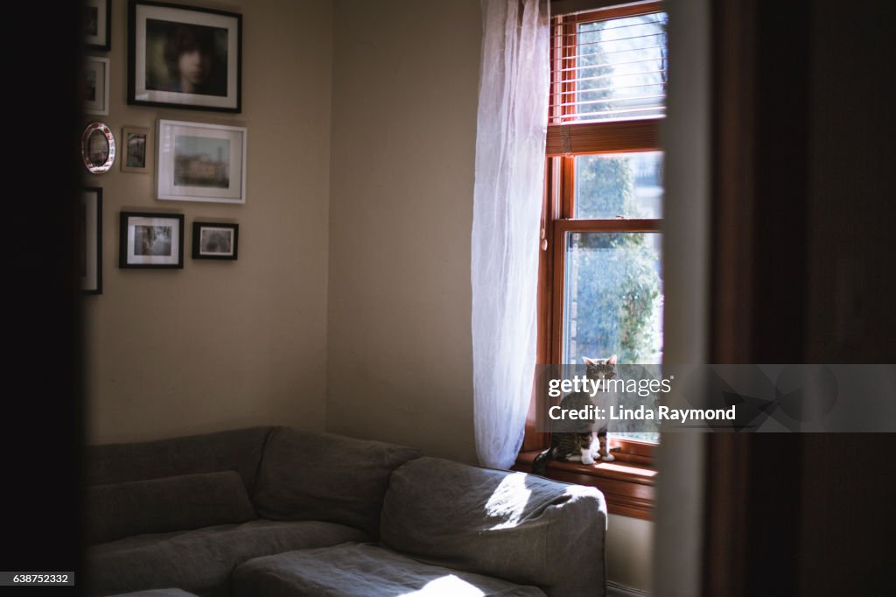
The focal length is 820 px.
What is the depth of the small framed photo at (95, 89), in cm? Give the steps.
Opposite edges: (97, 56), (96, 115)
Actual size ≈ 26.7 cm
Size in the image = √((97 − 96)² + (115 − 56)²) = 59 px
Depth = focal length × actual size / size in the image = 820 × 26.7 / 59 = 371.1 cm
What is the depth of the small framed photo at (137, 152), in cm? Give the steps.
Opposite edges: (136, 126), (134, 173)
Actual size ≈ 21.6 cm
Size in the image = √((136 − 134)² + (173 − 126)²) = 47 px
Depth = focal length × actual size / size in the image = 820 × 21.6 / 47 = 376.9 cm
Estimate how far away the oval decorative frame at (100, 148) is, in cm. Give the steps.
Opposite edges: (98, 121), (98, 174)
Actual size ≈ 23.9 cm
Size in the image = 174 − 121 = 53 px
Depth = focal length × actual size / size in the image = 820 × 23.9 / 53 = 369.8 cm
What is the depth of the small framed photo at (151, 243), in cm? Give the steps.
Opposite edges: (119, 240), (184, 240)
Actual size ≈ 30.4 cm
Size in the image = 184 − 119 = 65 px
Depth = focal length × actual size / size in the image = 820 × 30.4 / 65 = 383.5 cm
